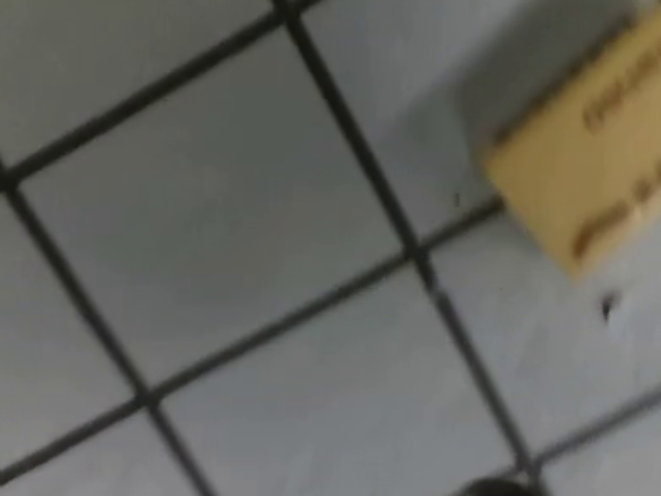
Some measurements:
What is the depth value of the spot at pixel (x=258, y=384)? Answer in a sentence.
The camera is 16.9 centimetres from the spot at pixel (x=258, y=384).
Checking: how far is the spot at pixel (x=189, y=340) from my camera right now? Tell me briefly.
Close to 16.7 centimetres.
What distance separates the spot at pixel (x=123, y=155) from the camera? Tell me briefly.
Roughly 15.9 centimetres.
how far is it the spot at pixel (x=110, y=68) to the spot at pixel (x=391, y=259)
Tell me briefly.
approx 5.3 centimetres
